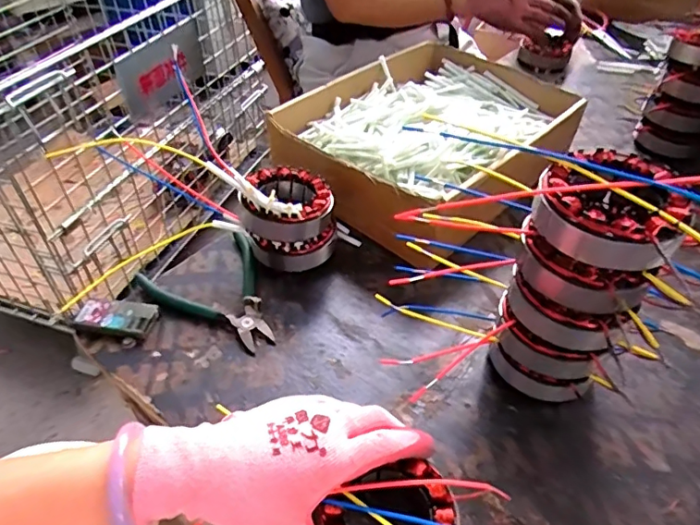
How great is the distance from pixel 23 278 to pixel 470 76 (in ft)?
3.13

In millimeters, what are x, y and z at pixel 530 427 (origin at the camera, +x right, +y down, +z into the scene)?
(141, 129, 406)

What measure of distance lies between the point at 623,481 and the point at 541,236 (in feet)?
0.64

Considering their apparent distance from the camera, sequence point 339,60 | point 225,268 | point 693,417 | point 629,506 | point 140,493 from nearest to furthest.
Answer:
point 140,493 → point 629,506 → point 693,417 → point 225,268 → point 339,60

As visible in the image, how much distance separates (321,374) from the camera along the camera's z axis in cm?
43.7

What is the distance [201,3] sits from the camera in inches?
43.17

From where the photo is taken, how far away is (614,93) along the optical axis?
82.6 centimetres

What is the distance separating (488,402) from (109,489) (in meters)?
0.28

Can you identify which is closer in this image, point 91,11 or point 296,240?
point 296,240

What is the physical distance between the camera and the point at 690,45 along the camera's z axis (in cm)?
61.8

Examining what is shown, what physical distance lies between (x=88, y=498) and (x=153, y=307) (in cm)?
21.4

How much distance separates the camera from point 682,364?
0.45 metres

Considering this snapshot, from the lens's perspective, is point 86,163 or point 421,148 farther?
point 86,163

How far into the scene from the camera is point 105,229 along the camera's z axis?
0.97 metres

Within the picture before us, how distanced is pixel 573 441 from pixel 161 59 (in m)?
0.93

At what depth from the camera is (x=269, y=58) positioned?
1.20 m

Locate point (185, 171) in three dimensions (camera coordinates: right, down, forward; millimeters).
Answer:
(-384, -212, 1206)

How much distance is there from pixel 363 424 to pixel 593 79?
77.3 centimetres

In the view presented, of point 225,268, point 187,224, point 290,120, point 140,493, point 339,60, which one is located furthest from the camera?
point 187,224

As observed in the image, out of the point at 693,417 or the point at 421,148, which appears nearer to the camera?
the point at 693,417

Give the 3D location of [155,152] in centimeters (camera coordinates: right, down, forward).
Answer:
(-39.4, -22.4, 105.1)

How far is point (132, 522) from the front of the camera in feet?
0.91

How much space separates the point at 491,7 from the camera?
2.671 feet
